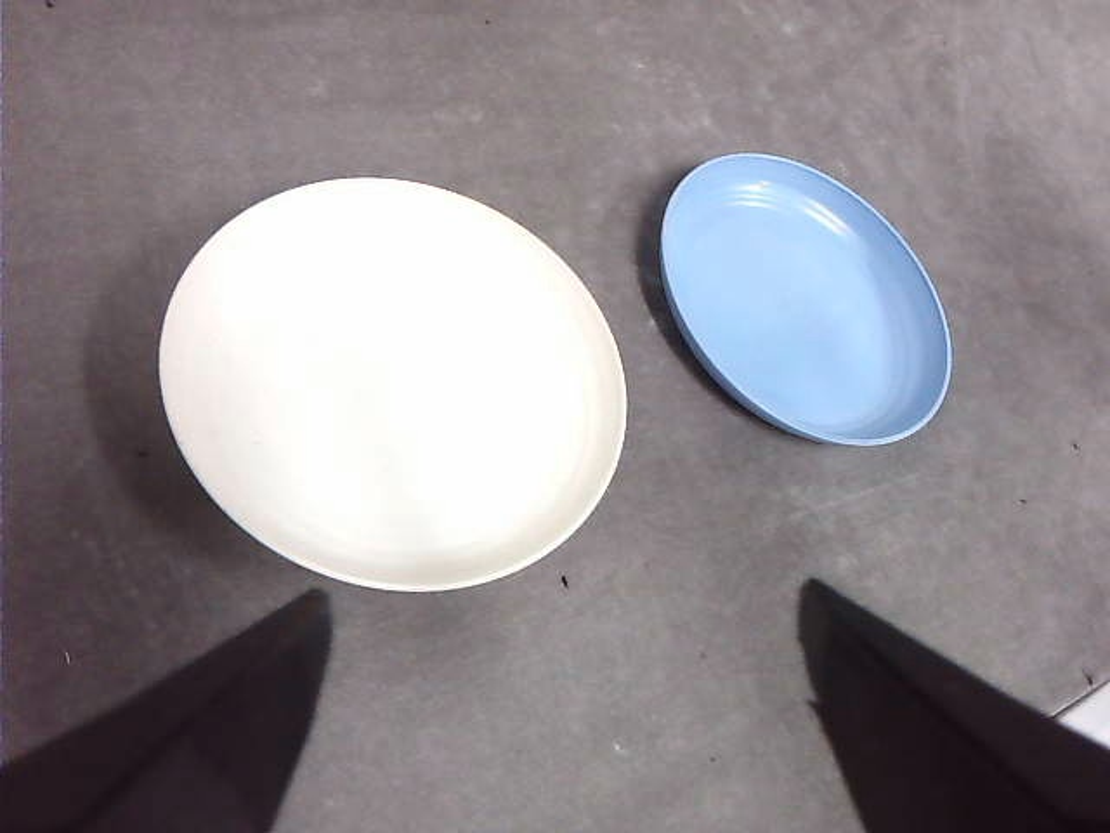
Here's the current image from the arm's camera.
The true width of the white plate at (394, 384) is 20.0 centimeters.
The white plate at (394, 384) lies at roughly 37.0 centimeters from the camera.
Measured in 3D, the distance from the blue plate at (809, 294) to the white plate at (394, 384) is 27.8 centimeters.
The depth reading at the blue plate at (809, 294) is 50.3 centimeters.
